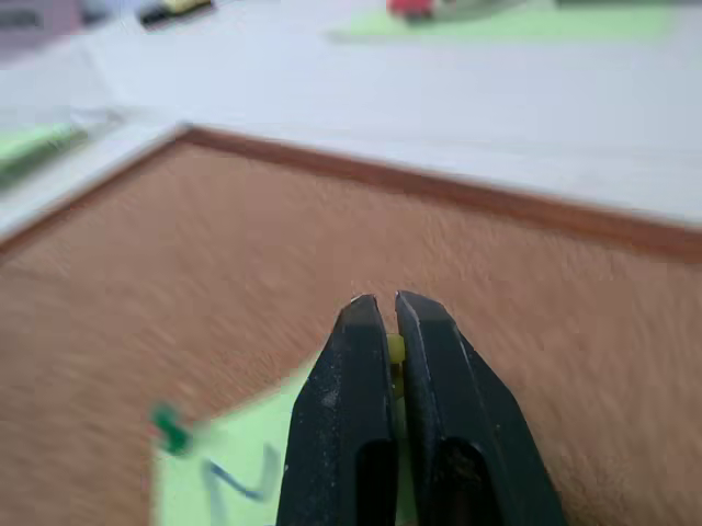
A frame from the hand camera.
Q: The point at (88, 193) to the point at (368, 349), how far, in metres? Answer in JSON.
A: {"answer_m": 0.232}
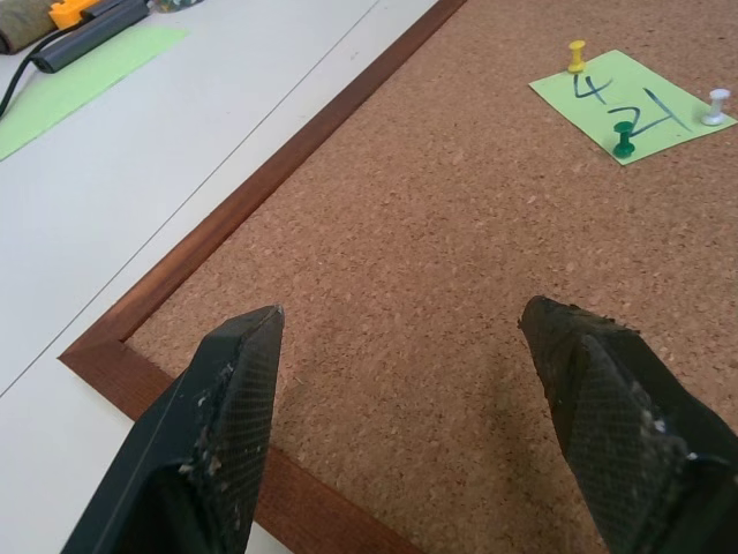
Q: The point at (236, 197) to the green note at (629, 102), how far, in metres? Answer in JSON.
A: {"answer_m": 0.186}
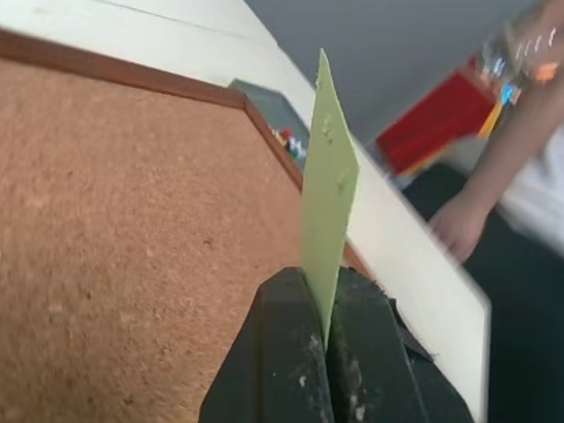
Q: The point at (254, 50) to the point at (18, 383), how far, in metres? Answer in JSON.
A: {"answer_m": 0.499}
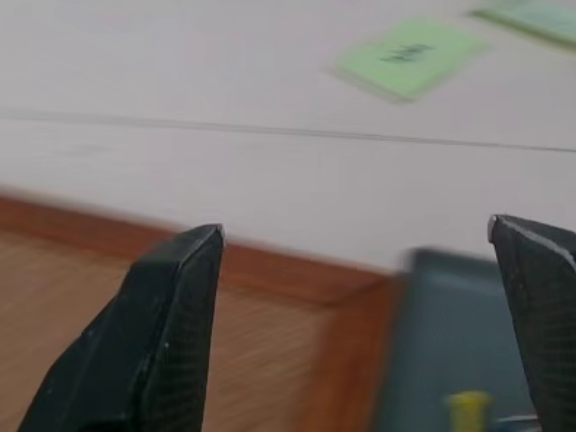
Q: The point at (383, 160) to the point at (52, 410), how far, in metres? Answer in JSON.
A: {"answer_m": 0.206}
